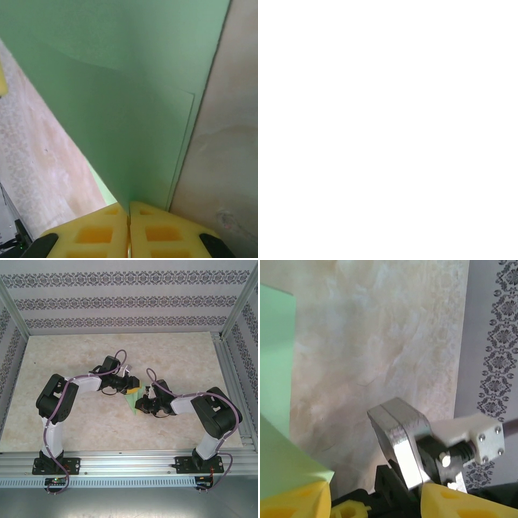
[request] The small screw-studded white block at x=475, y=437 left of the gripper? Return a boolean.
[reply] false
[request] The silver metal bracket at x=399, y=441 left of the gripper? Return a boolean.
[reply] false
[request] What is the forward (approach-axis) distance from the jaw tips to the silver metal bracket at x=399, y=441? Answer in a sentence.
[reply] The silver metal bracket at x=399, y=441 is 2.4 cm ahead.
[request] What depth does the camera see the small screw-studded white block at x=475, y=437 at? Tell me briefly.
[reply] Maybe 11.0 cm.
